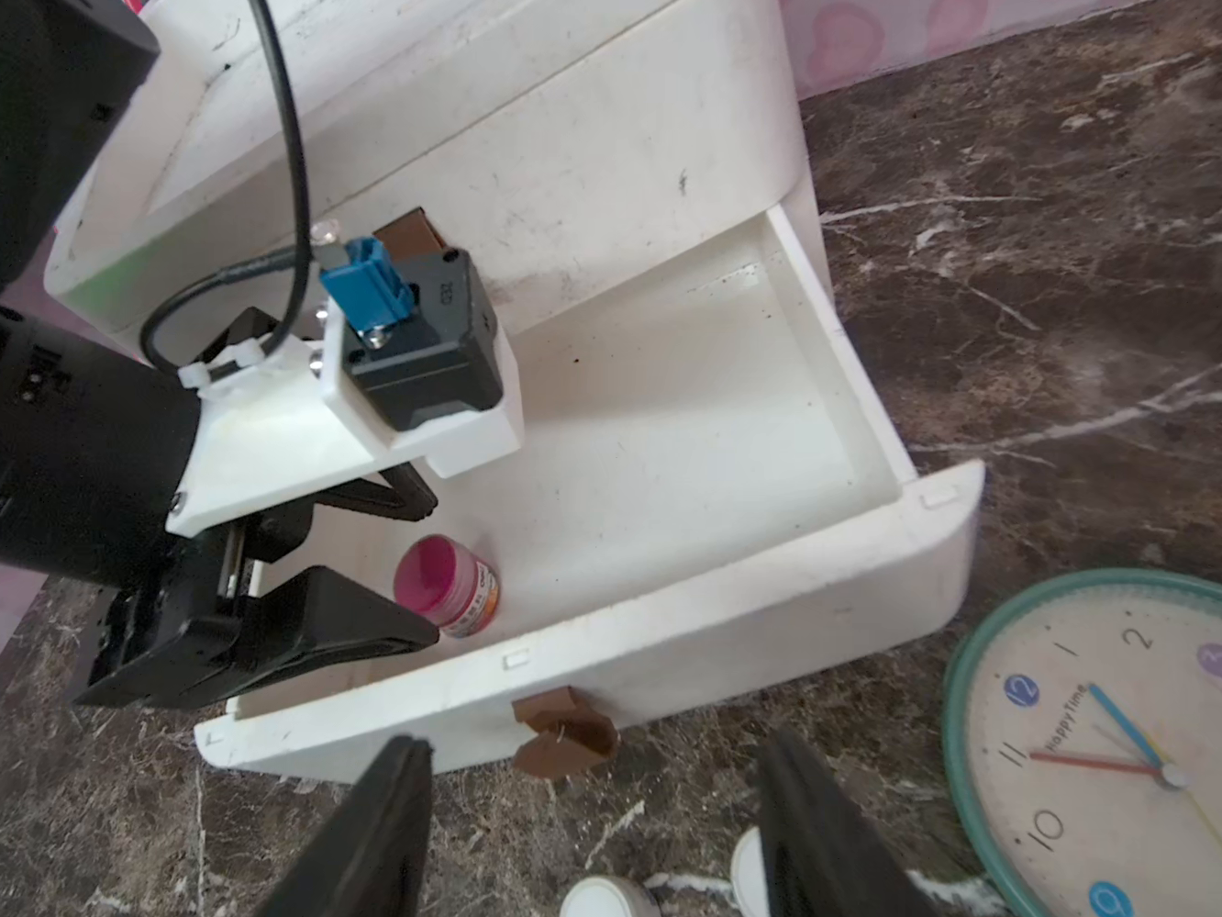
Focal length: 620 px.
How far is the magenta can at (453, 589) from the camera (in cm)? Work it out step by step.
Physical span ≈ 4.5 cm
Opposite edges: (403, 557), (493, 615)
Apparent span = √((493 − 403)² + (615 − 557)²) = 107 px
Depth = focal length × physical span / apparent span = 620 × 4.5 / 107 = 26.1 cm
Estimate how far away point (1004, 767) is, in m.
0.21
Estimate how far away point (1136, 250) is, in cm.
31.5
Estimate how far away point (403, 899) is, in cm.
8.4
